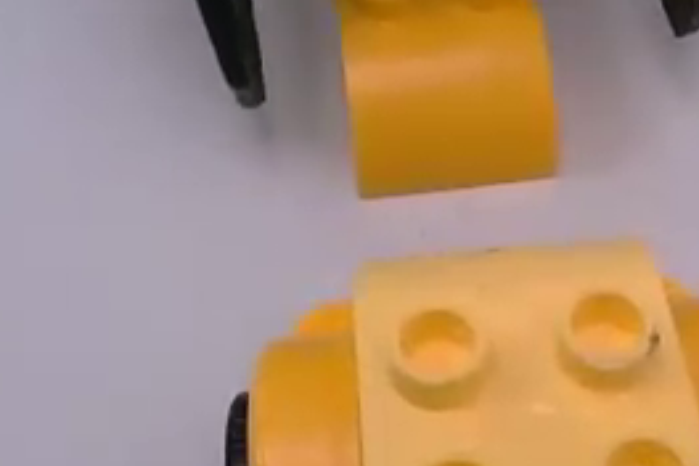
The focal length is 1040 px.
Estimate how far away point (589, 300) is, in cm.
10.4
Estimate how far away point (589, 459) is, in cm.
9.4
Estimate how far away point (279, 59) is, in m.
0.188
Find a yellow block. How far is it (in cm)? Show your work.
Position in the image: (446, 48)
Endpoints: (341, 57), (543, 32)
Span in the image = sqrt((543 - 341)^2 + (57 - 32)^2) = 204 px
True span: about 3.2 cm
Depth = focal length * true span / span in the image = 1040 * 3.2 / 204 = 16.3 cm
